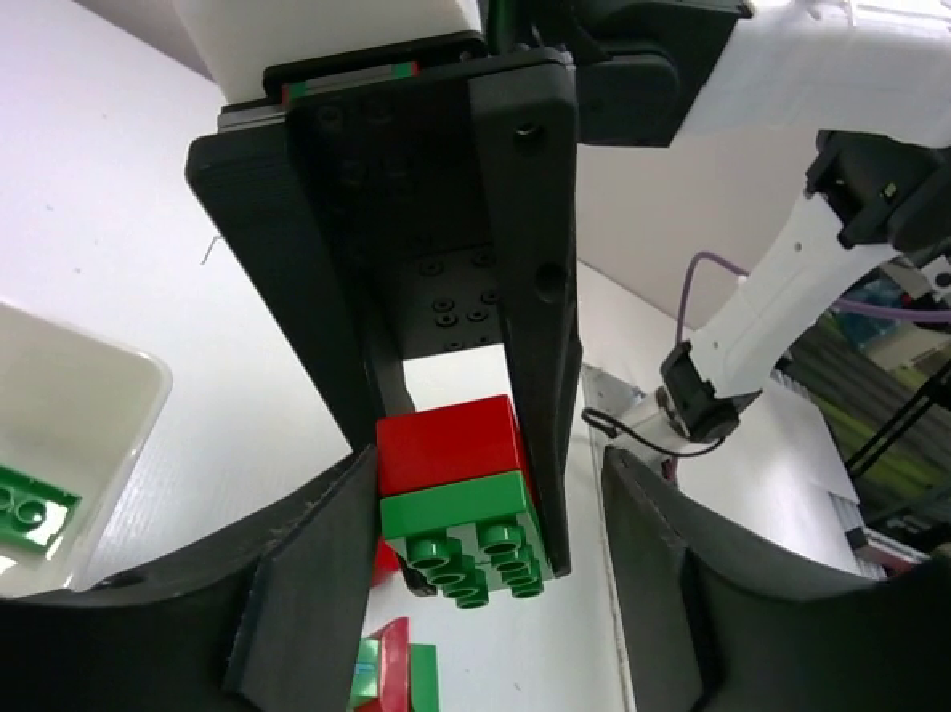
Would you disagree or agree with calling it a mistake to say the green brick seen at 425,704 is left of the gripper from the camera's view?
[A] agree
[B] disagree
[B] disagree
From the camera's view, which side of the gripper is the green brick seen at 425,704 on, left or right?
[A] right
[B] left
[B] left
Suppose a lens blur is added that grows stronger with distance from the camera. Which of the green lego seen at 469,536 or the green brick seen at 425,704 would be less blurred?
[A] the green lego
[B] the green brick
[A] the green lego
